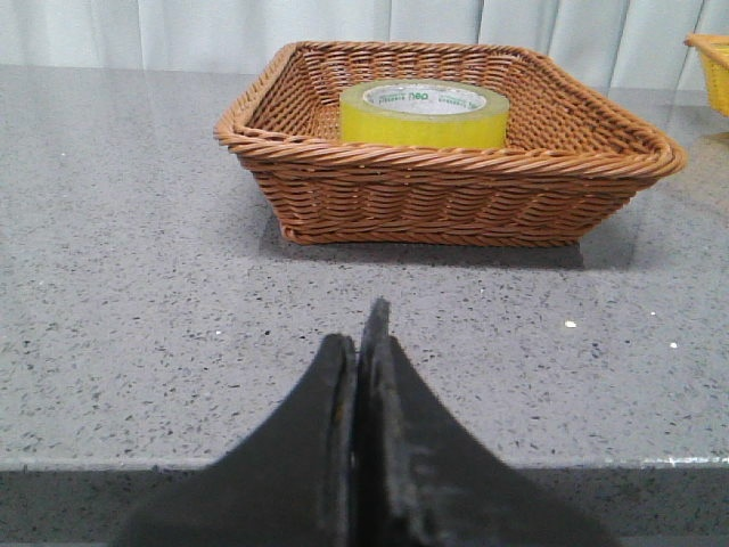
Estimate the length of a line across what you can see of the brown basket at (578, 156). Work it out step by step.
Physical size ≈ 22.9 cm
Edge pixels: (220, 141), (678, 146)
Apparent size = sqrt((678 - 220)^2 + (146 - 141)^2) = 458 px
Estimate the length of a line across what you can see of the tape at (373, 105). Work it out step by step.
Physical size ≈ 10.4 cm
Edge pixels: (340, 113), (507, 113)
Apparent size = 507 - 340 = 167 px
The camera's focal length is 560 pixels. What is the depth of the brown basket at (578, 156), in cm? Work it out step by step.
Depth = focal length * physical size / apparent size = 560 * 22.9 / 458 = 28.0 cm
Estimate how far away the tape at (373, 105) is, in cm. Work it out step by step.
Depth = focal length * physical size / apparent size = 560 * 10.4 / 167 = 34.9 cm
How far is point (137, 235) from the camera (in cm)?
31.9
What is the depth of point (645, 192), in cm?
41.3
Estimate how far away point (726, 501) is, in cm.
19.3
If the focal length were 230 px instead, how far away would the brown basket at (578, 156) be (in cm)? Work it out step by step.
Depth = focal length * physical size / apparent size = 230 * 22.9 / 458 = 11.5 cm
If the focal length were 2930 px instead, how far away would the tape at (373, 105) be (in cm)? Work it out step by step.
Depth = focal length * physical size / apparent size = 2930 * 10.4 / 167 = 182.5 cm
